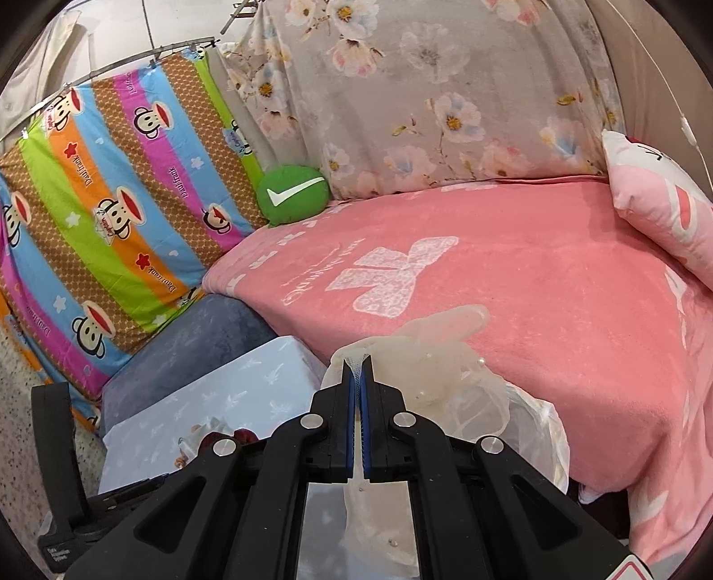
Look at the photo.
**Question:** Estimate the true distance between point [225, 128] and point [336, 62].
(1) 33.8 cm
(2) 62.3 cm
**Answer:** 2

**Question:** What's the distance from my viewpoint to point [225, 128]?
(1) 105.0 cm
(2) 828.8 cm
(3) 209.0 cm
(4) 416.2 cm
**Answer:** 1

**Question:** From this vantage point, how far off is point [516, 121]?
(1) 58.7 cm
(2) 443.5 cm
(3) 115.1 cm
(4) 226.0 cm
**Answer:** 1

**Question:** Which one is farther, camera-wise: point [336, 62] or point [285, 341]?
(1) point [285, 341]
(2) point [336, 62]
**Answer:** 2

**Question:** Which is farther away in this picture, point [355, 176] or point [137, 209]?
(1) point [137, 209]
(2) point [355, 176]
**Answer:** 2

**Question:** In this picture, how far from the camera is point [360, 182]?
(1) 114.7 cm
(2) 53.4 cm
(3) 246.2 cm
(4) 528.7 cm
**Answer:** 1

